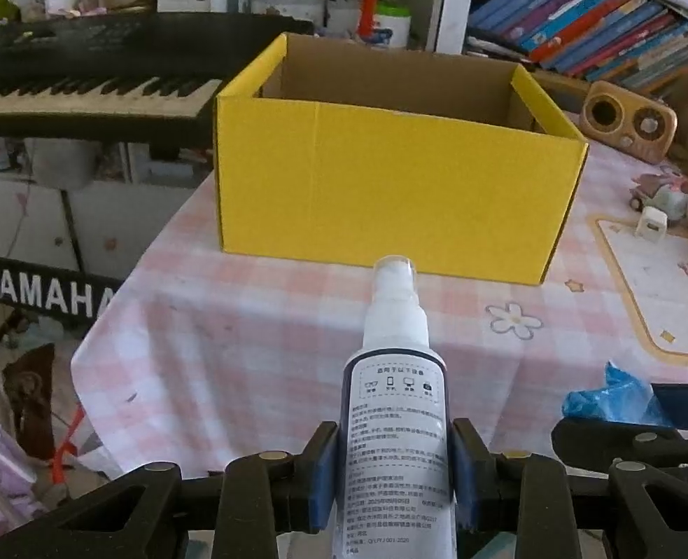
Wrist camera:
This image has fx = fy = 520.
Prompt: Compute the depth of the yellow box at pixel x=398, y=172 in camera coordinates. Roughly is fine.
Response: Estimated at 13 in.

Prompt: What's the camera's distance to the surface at x=55, y=16? Roughly is fine.
Response: I'd say 33 in.

Prompt: Give the depth of the surface at x=530, y=520 relative to the camera. Roughly is fine.
Response: Looks like 3 in.

Prompt: Estimate the true distance between the yellow box at pixel x=398, y=172 and the surface at x=73, y=57. Roughly is fine.
Response: roughly 25 in

